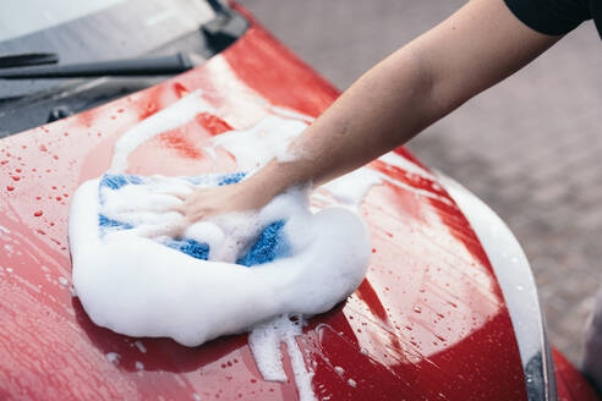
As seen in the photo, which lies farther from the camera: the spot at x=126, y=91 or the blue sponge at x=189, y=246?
Comparing the spot at x=126, y=91 with the blue sponge at x=189, y=246, the object at greater depth is the spot at x=126, y=91.
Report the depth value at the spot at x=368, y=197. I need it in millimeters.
Seen from the camera, the spot at x=368, y=197 lies at a depth of 1356 mm.
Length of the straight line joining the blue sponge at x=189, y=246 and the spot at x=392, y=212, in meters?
The segment joining the blue sponge at x=189, y=246 and the spot at x=392, y=212 has a length of 0.329 m.
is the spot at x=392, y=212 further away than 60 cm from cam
yes
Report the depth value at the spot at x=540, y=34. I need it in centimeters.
Seen from the camera, the spot at x=540, y=34 lies at a depth of 115.6 cm.
